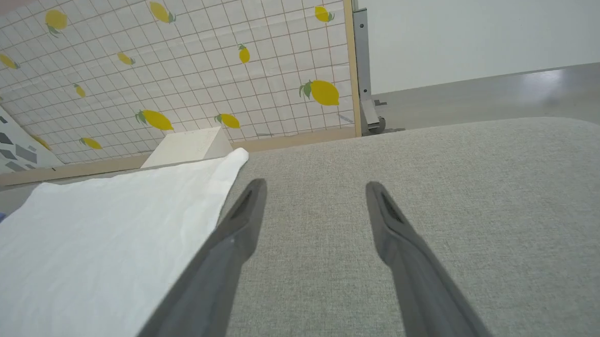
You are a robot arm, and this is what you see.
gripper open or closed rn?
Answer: Open, with a gap between the fingers.
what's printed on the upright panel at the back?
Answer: Yellow lemons with green leaves over a grid of thin lines on white.
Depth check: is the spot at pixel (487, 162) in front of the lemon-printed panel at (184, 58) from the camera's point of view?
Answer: Yep.
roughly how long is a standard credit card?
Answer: About 8.6 cm along its long side.
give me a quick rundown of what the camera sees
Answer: Two dark grey gripper fingers reach in over a grey woven-looking surface, with a white cloth lying on the left. Behind the cloth there's a white box-like object and an upright panel with a printed fruit design. The upper right is a plain pale background with a metal bracket next to the panel.
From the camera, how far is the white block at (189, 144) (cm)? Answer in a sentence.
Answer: It's about 83 cm away.
